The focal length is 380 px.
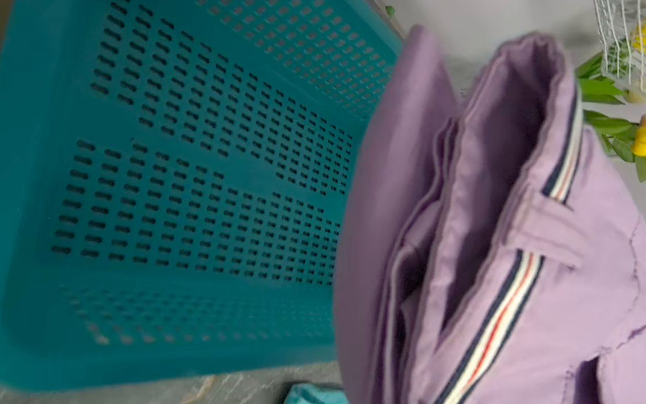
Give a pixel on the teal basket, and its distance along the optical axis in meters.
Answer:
(161,156), 0.303 meters

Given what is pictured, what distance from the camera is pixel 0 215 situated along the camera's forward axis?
0.16 meters

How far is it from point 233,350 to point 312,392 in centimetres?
19.1

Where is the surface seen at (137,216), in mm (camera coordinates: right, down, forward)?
(-126, 11, 288)

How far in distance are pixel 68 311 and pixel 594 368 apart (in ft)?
0.89

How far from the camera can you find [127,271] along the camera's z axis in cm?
28.4

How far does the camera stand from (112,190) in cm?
27.7

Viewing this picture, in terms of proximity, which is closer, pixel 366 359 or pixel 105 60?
pixel 366 359

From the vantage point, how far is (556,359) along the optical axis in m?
0.13

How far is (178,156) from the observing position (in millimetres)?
309

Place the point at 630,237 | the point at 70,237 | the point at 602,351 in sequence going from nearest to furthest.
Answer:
1. the point at 630,237
2. the point at 602,351
3. the point at 70,237

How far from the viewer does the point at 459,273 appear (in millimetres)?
80

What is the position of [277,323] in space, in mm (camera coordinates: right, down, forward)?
(-32, 88, 296)

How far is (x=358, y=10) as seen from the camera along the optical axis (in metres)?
0.30

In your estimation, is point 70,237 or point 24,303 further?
point 70,237

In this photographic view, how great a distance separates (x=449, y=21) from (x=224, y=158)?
0.39 m

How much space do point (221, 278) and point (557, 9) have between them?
498mm

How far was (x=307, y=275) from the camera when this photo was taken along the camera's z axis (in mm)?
397
